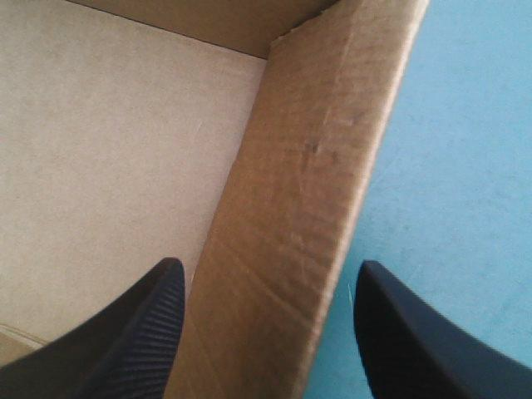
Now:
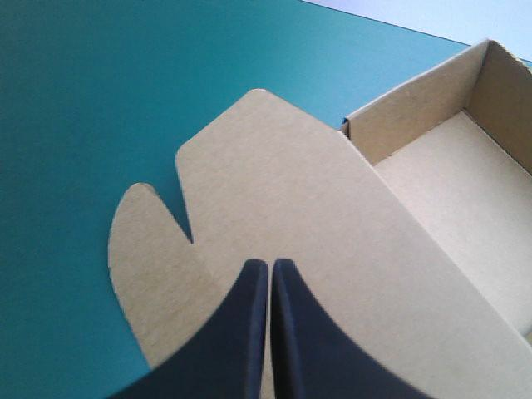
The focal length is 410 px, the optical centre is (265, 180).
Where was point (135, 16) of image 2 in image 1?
out of view
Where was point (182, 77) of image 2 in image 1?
out of view
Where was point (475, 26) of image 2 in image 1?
out of view
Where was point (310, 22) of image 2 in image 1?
out of view
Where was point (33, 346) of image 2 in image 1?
out of view
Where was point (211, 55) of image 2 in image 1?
out of view
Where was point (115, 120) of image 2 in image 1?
out of view
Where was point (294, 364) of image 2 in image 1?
on the gripper
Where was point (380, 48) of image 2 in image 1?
out of view
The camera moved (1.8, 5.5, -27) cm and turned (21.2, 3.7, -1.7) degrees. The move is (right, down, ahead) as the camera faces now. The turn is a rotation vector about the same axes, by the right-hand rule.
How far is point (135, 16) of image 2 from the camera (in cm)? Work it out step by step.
Match in image 1: out of view, so can't triangulate
Estimated depth: about 60.3 cm
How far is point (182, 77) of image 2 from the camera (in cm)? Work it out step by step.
Match in image 1: out of view, so can't triangulate
Estimated depth: about 55.1 cm
